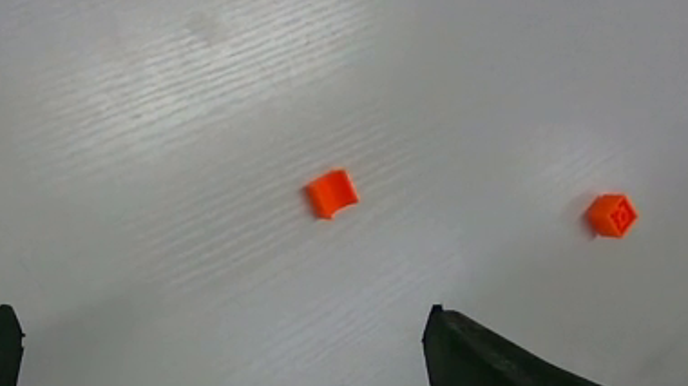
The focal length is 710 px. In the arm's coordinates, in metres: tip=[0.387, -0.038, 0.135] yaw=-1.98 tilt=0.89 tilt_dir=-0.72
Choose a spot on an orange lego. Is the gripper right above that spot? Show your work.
Orange lego: pixel (612, 212)
Going straight down, the gripper lands at: (113, 279)
Offset right in the image ≈ 0.248 m
Offset up in the image ≈ 0.024 m
Image right, in the arm's axes = (cos(yaw), sin(yaw)) = (cos(-1.98), sin(-1.98)) = (-0.398, -0.917)
Image up, in the arm's axes = (-sin(yaw), cos(yaw)) = (0.917, -0.398)
Move = offset right · image right + offset up · image up = 0.248 · (-0.398, -0.917) + 0.024 · (0.917, -0.398) = (-0.077, -0.237) m
Target = tip + move = (0.387, -0.038) + (-0.077, -0.237) = (0.310, -0.275) m
Length of the move = √((-0.077)² + (-0.237)²) = 0.249 m
Lined up (within 0.02 m)? 0.249 ≥ 0.02, so no
